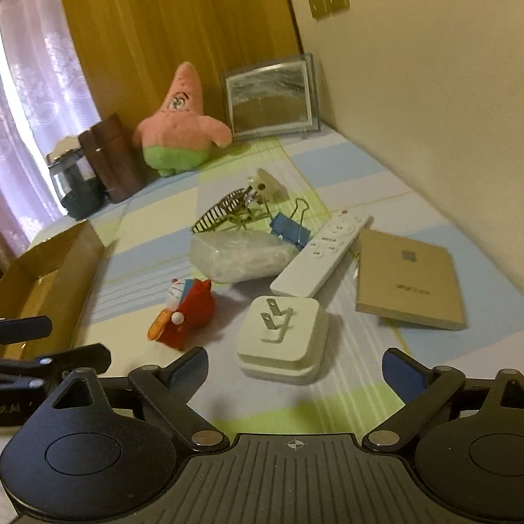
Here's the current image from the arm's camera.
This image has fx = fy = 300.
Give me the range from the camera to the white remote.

Roughly 26.6 cm

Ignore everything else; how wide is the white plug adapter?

Roughly 6.3 cm

